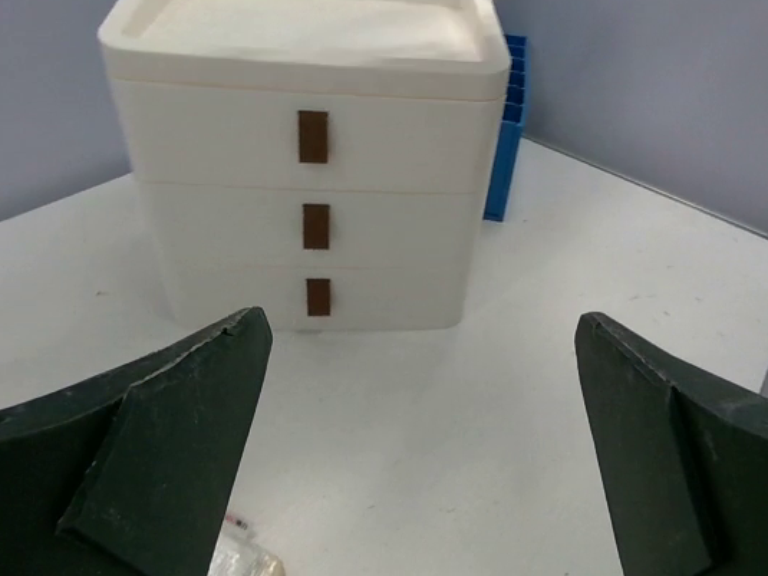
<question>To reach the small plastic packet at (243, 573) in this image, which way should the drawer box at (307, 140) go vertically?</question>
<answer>Down.</answer>
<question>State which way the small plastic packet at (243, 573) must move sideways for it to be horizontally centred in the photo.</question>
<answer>Right.</answer>
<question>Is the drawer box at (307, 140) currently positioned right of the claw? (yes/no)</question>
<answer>No.</answer>
